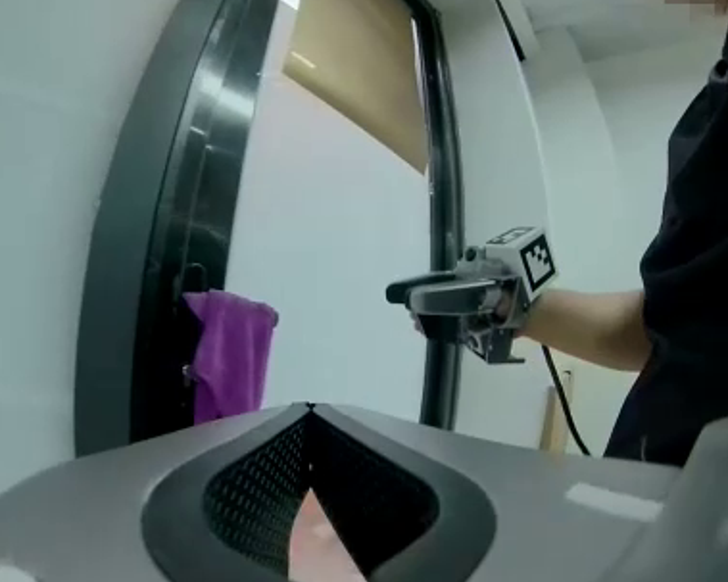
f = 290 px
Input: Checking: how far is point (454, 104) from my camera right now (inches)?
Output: 40.5 inches from the camera.
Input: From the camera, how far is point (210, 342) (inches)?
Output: Somewhere near 11.9 inches.
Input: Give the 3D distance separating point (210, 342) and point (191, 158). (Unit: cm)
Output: Around 23.8 centimeters.
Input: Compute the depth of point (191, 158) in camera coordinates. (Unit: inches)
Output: It's roughly 12.0 inches from the lens.
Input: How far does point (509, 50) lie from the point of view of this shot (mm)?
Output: Close to 905 millimeters.
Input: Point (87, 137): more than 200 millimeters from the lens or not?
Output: yep
